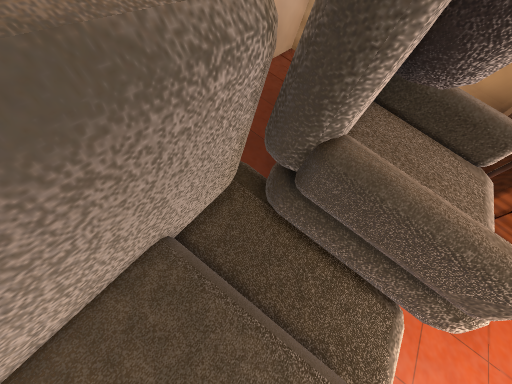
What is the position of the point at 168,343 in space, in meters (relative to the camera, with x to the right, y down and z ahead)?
(-0.166, 0.288, 0.445)

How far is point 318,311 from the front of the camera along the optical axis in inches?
26.61

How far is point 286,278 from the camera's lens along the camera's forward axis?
0.70 meters

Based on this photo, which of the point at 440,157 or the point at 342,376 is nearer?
the point at 342,376

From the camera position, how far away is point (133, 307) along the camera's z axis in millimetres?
460

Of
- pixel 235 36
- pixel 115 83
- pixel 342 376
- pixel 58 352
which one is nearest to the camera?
pixel 115 83

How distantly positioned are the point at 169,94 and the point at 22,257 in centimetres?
23.8

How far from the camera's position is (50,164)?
211mm

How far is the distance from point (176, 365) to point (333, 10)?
25.29 inches

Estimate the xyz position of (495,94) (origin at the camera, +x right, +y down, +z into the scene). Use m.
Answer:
(1.810, -0.737, 1.768)

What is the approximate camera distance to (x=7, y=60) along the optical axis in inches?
6.84

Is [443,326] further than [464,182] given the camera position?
No

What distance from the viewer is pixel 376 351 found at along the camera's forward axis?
65.9 cm

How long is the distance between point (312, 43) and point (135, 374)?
63.9 cm

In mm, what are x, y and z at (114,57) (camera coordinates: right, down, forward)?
(-136, -129, 225)

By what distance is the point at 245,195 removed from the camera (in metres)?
0.82

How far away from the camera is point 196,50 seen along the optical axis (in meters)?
0.29

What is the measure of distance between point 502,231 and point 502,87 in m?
1.27

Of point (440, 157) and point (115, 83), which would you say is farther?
point (440, 157)

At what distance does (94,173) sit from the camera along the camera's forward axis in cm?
25.7

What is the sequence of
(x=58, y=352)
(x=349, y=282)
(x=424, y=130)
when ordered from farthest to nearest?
1. (x=424, y=130)
2. (x=349, y=282)
3. (x=58, y=352)

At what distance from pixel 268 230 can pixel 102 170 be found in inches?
22.51

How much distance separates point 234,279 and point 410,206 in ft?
1.55
